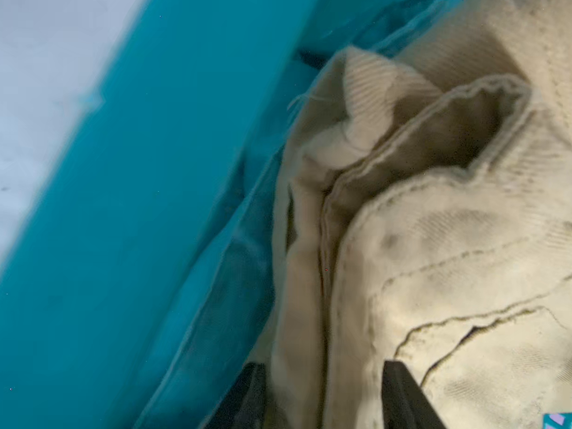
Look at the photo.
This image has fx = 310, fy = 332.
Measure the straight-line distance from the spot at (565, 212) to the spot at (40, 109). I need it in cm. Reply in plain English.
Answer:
As the crow flies, the spot at (565, 212) to the spot at (40, 109) is 17.0 cm.
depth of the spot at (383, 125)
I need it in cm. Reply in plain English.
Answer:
Seen from the camera, the spot at (383, 125) lies at a depth of 7.8 cm.
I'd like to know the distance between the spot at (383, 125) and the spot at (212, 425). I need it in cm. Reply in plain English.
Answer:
From the spot at (383, 125) to the spot at (212, 425) it is 7.8 cm.
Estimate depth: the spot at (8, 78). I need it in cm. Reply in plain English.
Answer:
The spot at (8, 78) sits 11.1 cm from the camera.
